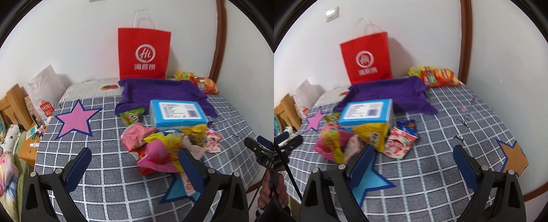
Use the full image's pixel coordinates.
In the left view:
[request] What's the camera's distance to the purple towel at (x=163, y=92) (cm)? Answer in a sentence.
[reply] The estimated depth of the purple towel at (x=163, y=92) from the camera is 43.0 cm.
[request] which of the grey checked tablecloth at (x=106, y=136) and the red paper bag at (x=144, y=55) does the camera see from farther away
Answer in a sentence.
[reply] Of the grey checked tablecloth at (x=106, y=136) and the red paper bag at (x=144, y=55), the one with the larger depth is the red paper bag.
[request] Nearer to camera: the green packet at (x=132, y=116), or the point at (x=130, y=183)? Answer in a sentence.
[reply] Looking at the green packet at (x=132, y=116) and the point at (x=130, y=183), the camera sits closer to the point at (x=130, y=183).
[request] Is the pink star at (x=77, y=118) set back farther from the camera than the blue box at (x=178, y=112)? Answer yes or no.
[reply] yes
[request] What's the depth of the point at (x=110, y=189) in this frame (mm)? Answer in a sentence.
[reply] The camera is separated from the point at (x=110, y=189) by 169 mm.
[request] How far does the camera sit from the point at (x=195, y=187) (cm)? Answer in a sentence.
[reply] From the viewpoint of this photo, the point at (x=195, y=187) is 6.3 cm away.
